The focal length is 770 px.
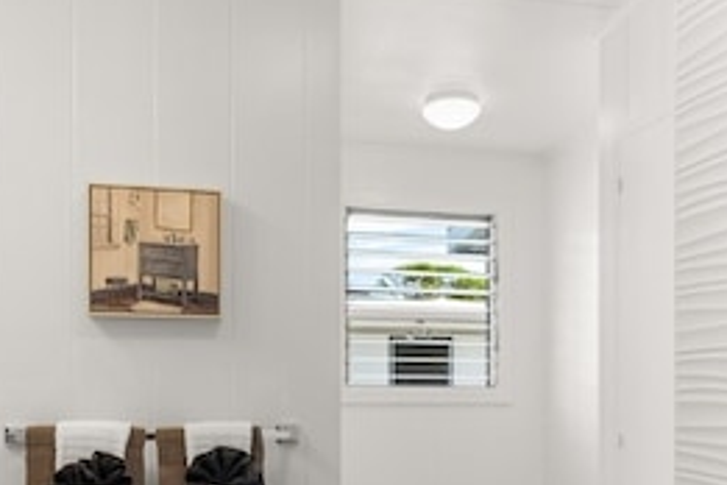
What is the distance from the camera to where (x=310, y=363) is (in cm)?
200

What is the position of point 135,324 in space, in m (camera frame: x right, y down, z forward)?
(-0.58, 0.21, 1.91)

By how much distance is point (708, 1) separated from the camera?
36.6 inches

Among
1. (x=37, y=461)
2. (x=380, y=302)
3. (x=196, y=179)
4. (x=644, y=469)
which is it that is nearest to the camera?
(x=37, y=461)

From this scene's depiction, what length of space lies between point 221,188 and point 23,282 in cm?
54

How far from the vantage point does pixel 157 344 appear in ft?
6.27

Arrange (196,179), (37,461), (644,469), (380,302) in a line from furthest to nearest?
(380,302)
(644,469)
(196,179)
(37,461)

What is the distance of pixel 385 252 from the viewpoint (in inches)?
163

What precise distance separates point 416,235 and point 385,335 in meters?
0.57

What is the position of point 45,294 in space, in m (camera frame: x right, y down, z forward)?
(-0.78, 0.13, 1.86)

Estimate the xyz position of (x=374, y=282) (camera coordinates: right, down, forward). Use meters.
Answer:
(0.05, 0.24, 4.09)

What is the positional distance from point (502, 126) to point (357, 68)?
38.6 inches

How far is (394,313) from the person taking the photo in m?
4.08

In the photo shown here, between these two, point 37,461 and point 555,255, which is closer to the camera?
point 37,461

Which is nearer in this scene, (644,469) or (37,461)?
(37,461)

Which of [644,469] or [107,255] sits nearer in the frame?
[107,255]

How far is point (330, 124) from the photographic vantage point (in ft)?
6.98

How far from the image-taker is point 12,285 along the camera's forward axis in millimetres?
1842

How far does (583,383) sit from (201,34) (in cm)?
258

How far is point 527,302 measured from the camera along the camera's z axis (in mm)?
4251

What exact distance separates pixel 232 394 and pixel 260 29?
0.95 m

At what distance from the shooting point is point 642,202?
2.65 metres

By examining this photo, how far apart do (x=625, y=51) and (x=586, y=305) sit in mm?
1350
